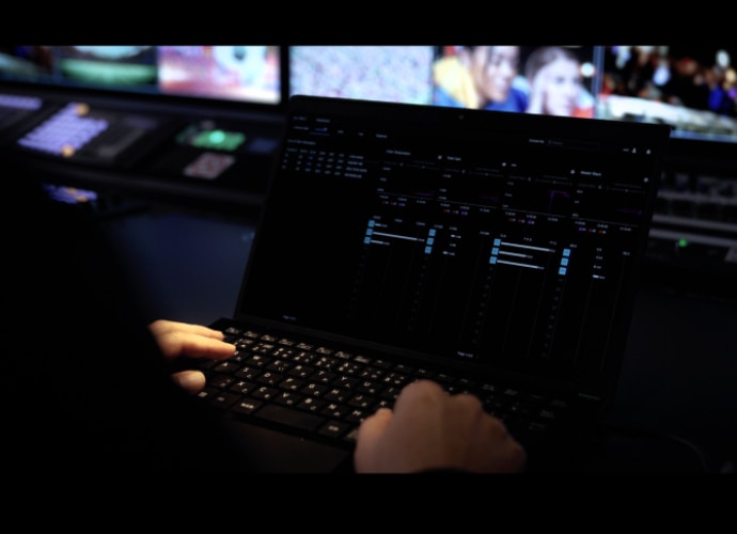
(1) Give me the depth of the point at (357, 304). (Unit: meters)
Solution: 0.939
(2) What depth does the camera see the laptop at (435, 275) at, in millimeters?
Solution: 919
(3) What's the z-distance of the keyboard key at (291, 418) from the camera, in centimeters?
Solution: 82.8
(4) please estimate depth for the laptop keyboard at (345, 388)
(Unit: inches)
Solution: 33.8
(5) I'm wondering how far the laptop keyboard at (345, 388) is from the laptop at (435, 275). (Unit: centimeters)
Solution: 11.5
